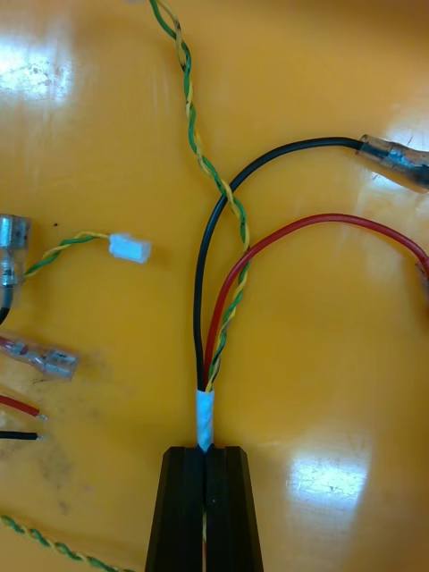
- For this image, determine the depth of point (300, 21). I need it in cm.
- The depth is 7.6 centimeters.
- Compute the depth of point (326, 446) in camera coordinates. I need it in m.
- Approximately 0.101 meters.
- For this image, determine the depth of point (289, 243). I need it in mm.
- Point (289, 243) sits about 87 millimeters away.
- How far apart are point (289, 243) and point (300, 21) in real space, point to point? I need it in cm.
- Straight line: 4.8 centimeters.
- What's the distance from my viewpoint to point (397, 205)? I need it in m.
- I'd say 0.085 meters.
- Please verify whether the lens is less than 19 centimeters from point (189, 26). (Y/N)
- Y.
